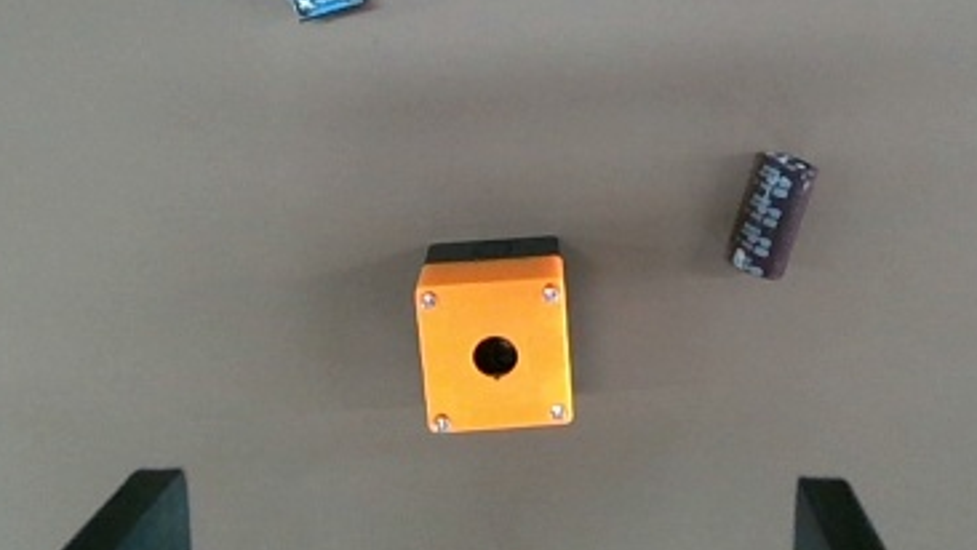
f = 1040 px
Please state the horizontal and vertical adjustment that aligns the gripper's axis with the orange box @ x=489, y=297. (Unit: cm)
left 2.5 and down 6.0
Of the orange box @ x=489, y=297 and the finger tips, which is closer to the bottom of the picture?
the finger tips
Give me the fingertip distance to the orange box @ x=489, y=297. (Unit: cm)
33.4
